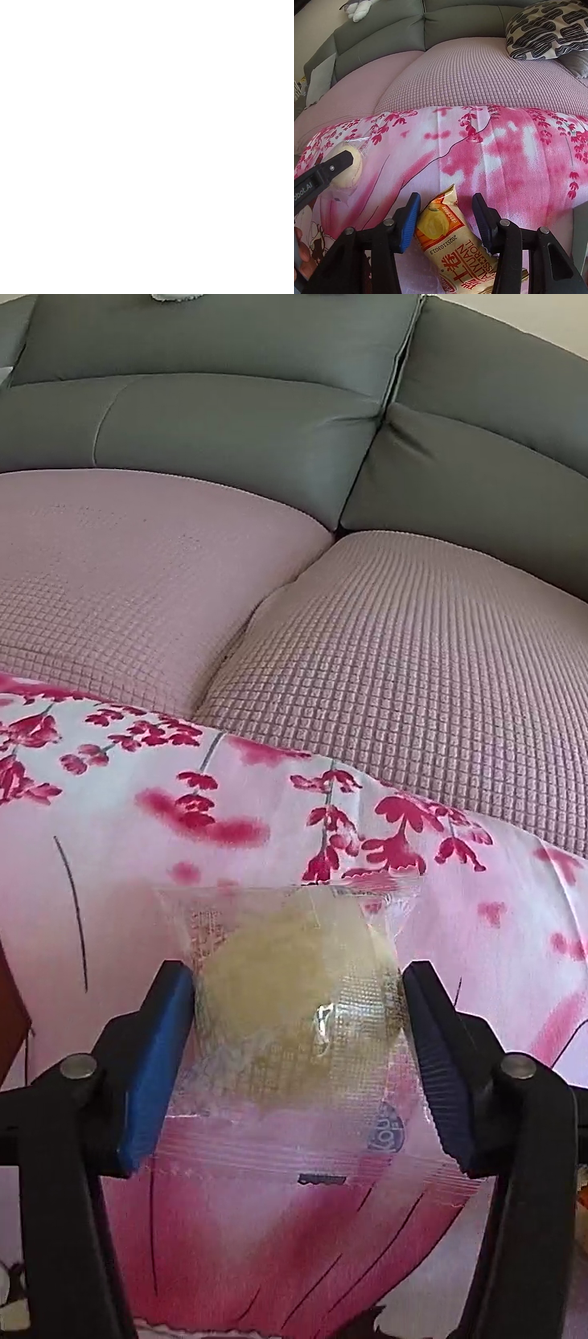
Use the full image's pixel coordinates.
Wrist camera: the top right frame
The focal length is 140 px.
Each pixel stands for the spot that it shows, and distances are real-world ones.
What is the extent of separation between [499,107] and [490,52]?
0.22 m

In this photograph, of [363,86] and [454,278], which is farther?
[363,86]

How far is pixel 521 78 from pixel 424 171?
23.4 centimetres

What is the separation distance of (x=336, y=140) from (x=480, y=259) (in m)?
0.30

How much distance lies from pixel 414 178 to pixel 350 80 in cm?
69.1

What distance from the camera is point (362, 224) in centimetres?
12.4

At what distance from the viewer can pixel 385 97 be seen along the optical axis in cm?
31.0

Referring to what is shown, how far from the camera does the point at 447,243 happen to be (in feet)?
0.25

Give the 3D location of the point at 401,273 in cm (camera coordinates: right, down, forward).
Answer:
(-4.0, 11.8, 8.6)

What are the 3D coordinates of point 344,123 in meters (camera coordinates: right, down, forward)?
(-0.231, -0.061, 0.272)

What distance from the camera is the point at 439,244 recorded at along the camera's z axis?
3.10 inches

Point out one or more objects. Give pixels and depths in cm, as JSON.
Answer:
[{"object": "snack packet", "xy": [454, 237], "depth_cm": 7.9}]

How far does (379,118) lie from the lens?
23.2 cm

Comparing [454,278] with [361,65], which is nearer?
[454,278]

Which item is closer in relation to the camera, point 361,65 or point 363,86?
point 363,86

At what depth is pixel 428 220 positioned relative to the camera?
94 mm

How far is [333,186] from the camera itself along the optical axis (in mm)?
123

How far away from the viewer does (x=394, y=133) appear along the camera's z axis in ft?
0.62
